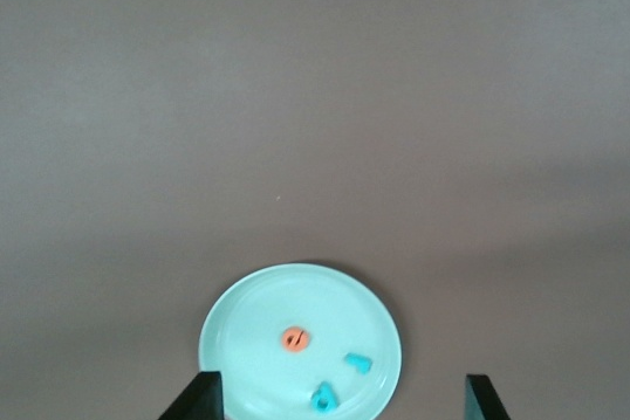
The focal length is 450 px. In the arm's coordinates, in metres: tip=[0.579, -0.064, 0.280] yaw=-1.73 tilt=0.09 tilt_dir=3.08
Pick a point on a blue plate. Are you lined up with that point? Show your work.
Blue plate: at (302, 344)
Where the gripper would land: (360, 225)
Offset right in the picture ≈ -0.061 m
Offset up in the picture ≈ -0.121 m
Picture right, in the arm's axes = (cos(yaw), sin(yaw)) = (cos(-1.73), sin(-1.73)) = (-0.159, -0.987)
Picture up, in the arm's axes = (-sin(yaw), cos(yaw)) = (0.987, -0.159)
Move = offset right × picture right + offset up × picture up = -0.061 × (-0.159, -0.987) + (-0.121) × (0.987, -0.159) = (-0.110, 0.079) m
Target = tip + move = (0.579, -0.064) + (-0.110, 0.079) = (0.469, 0.015) m
Distance to move = √((-0.110)² + 0.079²) = 0.135 m
Lined up (within 0.02 m)? 0.135 ≥ 0.02, so no
